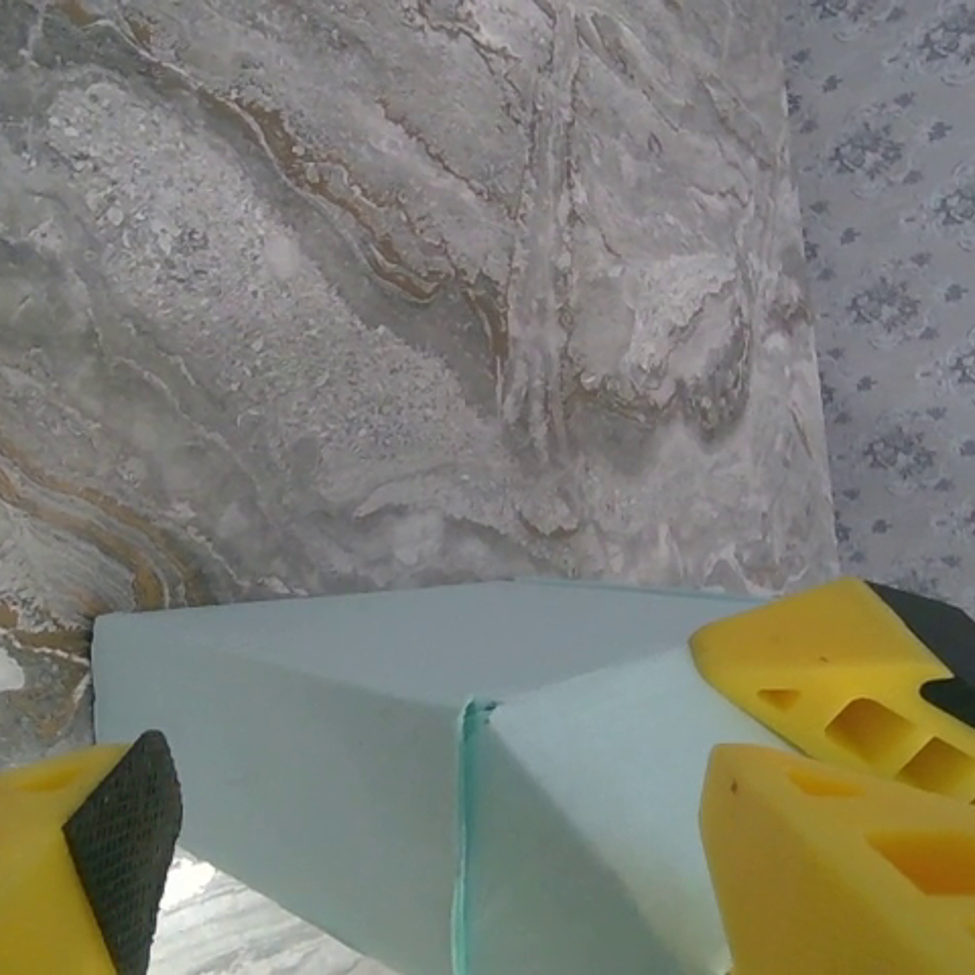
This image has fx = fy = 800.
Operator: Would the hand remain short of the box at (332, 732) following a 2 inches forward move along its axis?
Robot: No
